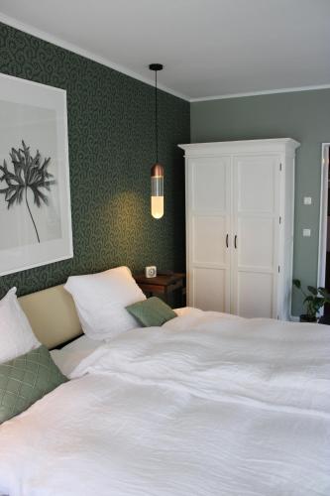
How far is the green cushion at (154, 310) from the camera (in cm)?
325.2
